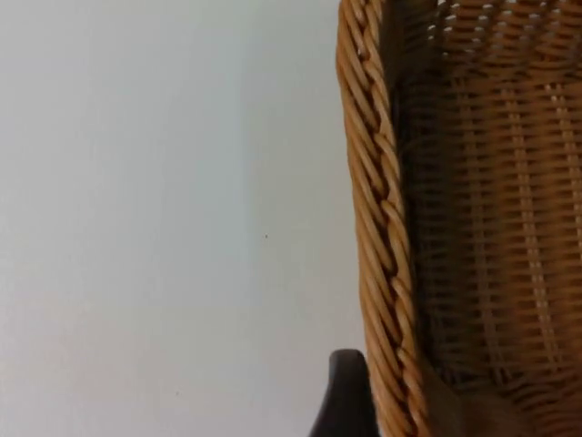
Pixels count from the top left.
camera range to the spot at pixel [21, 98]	23.8 centimeters
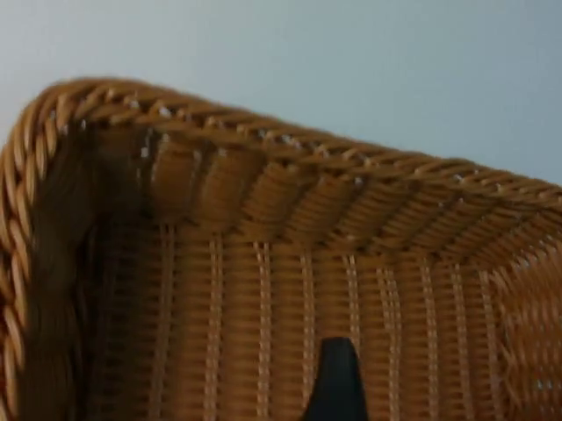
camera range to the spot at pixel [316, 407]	8.6 centimeters
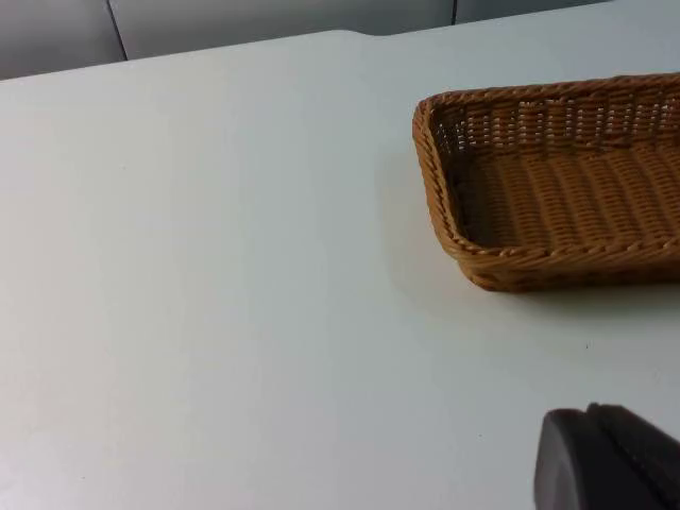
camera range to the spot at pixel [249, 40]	78.3 centimeters
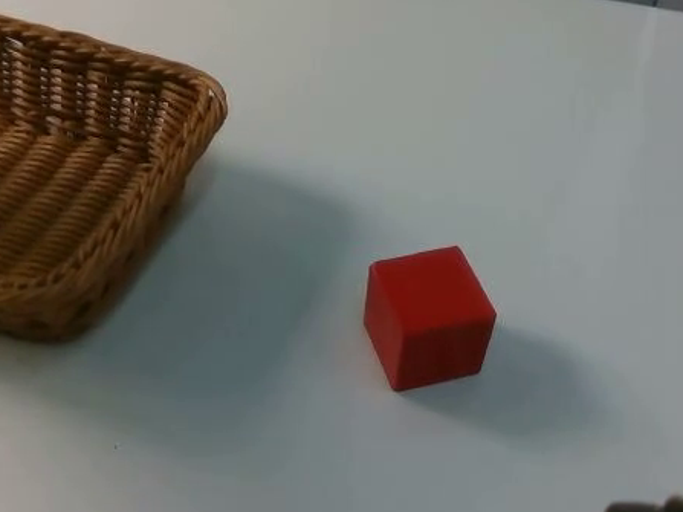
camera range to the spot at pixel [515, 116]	65.3 centimeters
